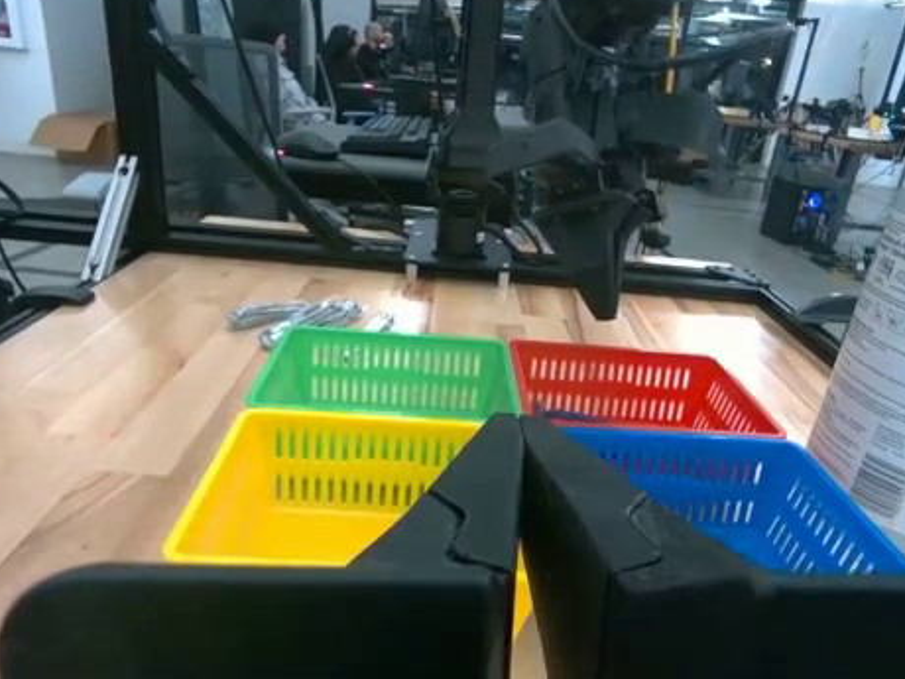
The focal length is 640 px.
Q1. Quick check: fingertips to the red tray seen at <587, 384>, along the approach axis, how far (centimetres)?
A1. About 32.0 centimetres.

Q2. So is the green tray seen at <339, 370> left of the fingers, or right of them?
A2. Left.

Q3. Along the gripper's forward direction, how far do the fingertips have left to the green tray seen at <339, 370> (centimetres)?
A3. About 31.1 centimetres.

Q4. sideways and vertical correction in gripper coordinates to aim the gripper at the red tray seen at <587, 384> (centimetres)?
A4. 7.5 centimetres to the right, 14.2 centimetres down.

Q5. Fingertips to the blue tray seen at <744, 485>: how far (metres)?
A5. About 0.297 metres.

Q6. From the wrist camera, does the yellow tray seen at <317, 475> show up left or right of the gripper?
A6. Left.

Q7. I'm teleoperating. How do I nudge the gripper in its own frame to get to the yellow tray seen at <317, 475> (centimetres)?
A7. 9.1 centimetres to the left, 13.8 centimetres down, 19.7 centimetres forward.

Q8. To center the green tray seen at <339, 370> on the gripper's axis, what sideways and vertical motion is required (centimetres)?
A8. 10.0 centimetres to the left, 12.8 centimetres down.

